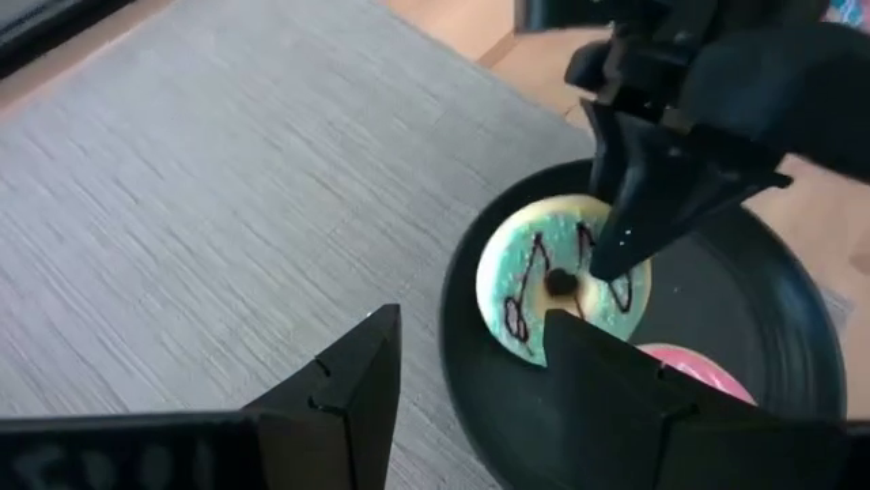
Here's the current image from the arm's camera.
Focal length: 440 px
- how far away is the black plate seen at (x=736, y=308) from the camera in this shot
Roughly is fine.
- Its depth is about 237 millimeters.
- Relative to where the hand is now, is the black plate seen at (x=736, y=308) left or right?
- I'd say right.
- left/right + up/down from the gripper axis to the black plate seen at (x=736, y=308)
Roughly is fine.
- It's 151 millimeters right and 56 millimeters down in the gripper's frame.
